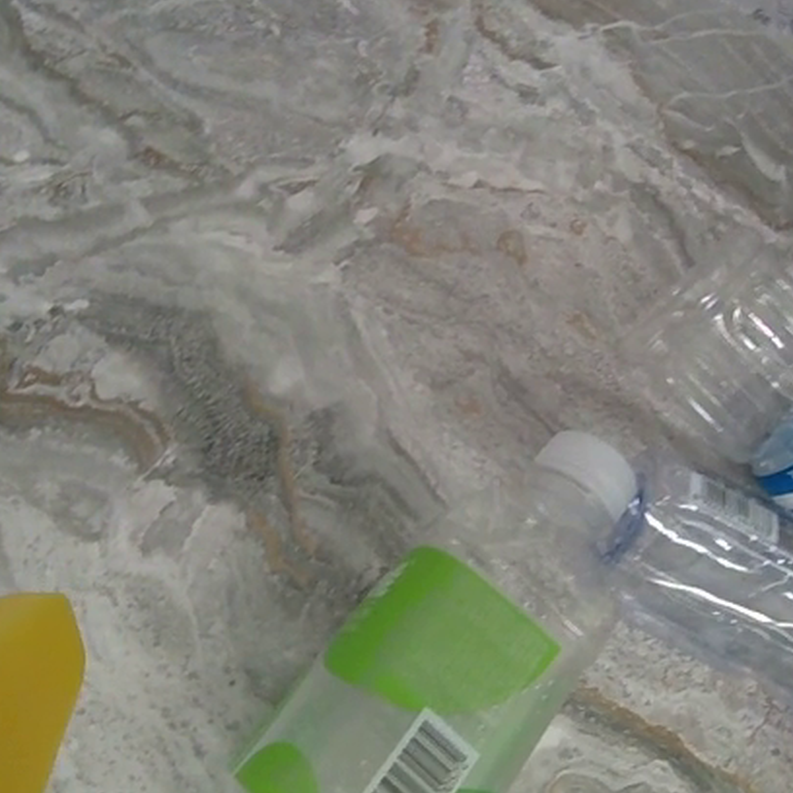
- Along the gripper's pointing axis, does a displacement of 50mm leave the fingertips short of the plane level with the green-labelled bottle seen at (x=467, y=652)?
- Yes.
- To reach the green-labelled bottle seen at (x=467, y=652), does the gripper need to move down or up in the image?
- Down.
